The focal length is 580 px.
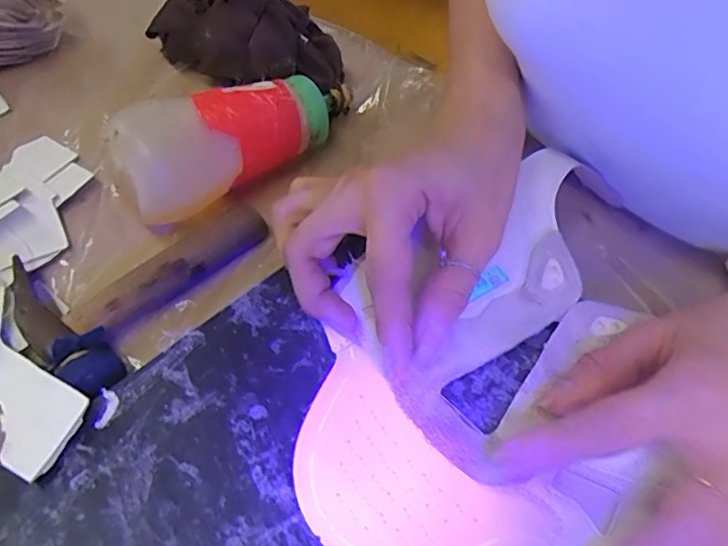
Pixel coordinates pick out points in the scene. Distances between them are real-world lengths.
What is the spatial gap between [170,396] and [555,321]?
0.578ft

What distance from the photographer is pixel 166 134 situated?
0.293 metres

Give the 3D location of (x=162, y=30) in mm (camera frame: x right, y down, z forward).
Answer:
(-141, -170, 392)

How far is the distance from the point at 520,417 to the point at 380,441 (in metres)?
0.058

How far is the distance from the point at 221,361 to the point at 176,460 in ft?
0.150

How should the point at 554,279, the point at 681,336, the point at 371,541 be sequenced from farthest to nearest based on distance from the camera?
1. the point at 554,279
2. the point at 681,336
3. the point at 371,541

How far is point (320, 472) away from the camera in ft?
0.753

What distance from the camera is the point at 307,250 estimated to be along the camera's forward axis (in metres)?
0.252

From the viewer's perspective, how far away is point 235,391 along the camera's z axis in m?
0.250

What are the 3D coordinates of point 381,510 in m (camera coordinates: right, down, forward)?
(0.006, 0.090, 0.224)

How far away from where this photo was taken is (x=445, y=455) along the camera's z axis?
0.777ft

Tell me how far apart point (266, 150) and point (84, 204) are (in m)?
0.112

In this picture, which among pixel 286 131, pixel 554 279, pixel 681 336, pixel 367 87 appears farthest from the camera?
pixel 367 87

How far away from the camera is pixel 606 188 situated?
1.126ft

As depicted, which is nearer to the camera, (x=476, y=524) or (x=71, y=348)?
(x=476, y=524)

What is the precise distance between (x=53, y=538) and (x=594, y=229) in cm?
30.9

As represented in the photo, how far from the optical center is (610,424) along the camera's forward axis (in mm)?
213

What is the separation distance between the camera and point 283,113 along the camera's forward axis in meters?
0.325

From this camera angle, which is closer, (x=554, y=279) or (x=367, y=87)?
(x=554, y=279)

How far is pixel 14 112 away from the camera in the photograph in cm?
37.5

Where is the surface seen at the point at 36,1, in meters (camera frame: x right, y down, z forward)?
(-0.230, -0.191, 0.387)

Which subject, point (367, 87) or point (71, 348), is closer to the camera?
point (71, 348)

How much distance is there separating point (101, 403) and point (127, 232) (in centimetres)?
11.0
